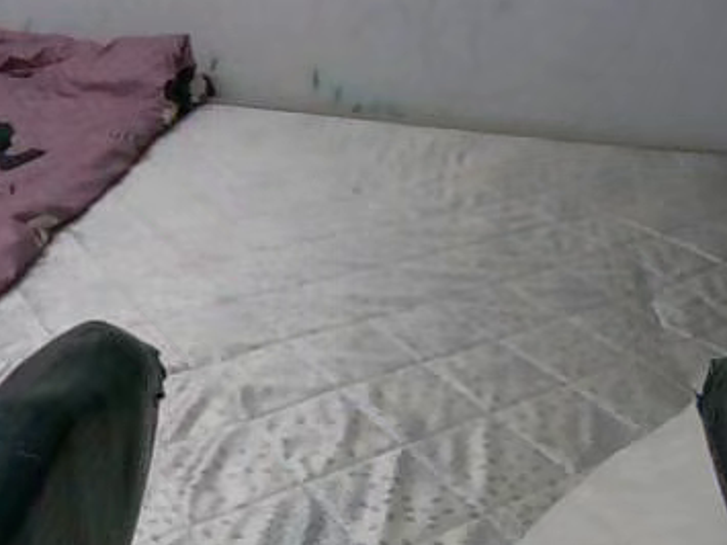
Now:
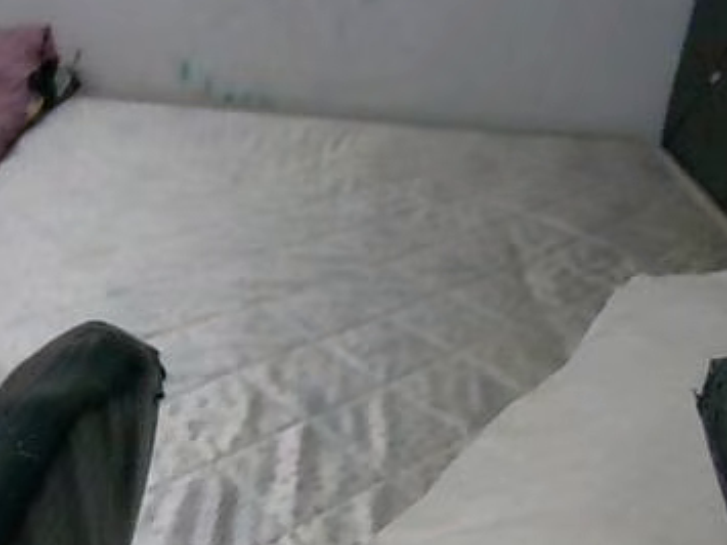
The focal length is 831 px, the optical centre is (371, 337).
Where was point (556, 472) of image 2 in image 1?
[660, 536]
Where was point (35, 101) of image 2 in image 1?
[170, 107]
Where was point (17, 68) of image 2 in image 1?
[155, 75]
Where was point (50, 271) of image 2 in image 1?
[166, 276]
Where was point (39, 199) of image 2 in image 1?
[165, 204]
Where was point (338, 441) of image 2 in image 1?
[435, 471]
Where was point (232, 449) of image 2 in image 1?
[325, 471]
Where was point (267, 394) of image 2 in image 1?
[366, 415]
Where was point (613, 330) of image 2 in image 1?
out of view
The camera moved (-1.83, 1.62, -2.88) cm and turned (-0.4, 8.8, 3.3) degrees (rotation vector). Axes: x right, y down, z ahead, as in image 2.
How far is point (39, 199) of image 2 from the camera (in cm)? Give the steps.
Match in image 1: (165, 204)
Lens distortion: small
Without the rotation = (165, 204) rotated by (0.4, -8.8, -3.3) degrees = (15, 207)
Parallax in x = 15 − 39 = -24 px
Pixels from centre = 15 − 371 = -356 px
Depth = (focal length × move right − pixels from centre × move ahead) ÷ parallax = (831 × (-1.83) − (-356) × (-2.88)) ÷ (-24) = (-1520.73 − 1025.28) ÷ (-24) = -2546.01 ÷ (-24) = 106.1 cm
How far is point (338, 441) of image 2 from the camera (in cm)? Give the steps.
Match in image 1: (435, 471)
Lens distortion: small
Without the rotation = (435, 471) rotated by (0.4, -8.8, -3.3) degrees = (315, 465)
Parallax in y = 465 − 441 = 24 px
Pixels from centre = 465 − 337 = 128 px
Depth = (focal length × move down − pixels from centre × move ahead) ÷ parallax = (831 × 1.62 − 128 × (-2.88)) ÷ 24 = (1346.22 − (-368.64)) ÷ 24 = 1714.86 ÷ 24 = 71.5 cm
